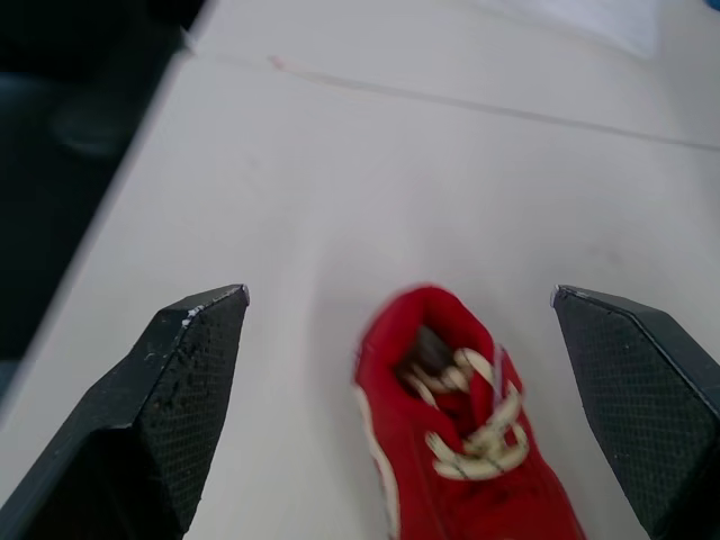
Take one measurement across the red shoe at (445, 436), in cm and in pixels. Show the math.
Physical size ≈ 5.8 cm
Endpoints: (377, 464), (521, 405)
Apparent size = √((521 − 377)² + (464 − 405)²) = 156 px
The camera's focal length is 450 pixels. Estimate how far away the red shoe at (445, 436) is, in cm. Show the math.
Distance from the camera = focal length × physical size / apparent size = 450 × 5.8 / 156 = 16.7 cm
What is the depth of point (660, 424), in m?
0.066
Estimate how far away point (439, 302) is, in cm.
18.4
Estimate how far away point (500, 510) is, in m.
0.156
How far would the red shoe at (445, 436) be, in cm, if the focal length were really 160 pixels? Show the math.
Distance from the camera = focal length × physical size / apparent size = 160 × 5.8 / 156 = 5.9 cm
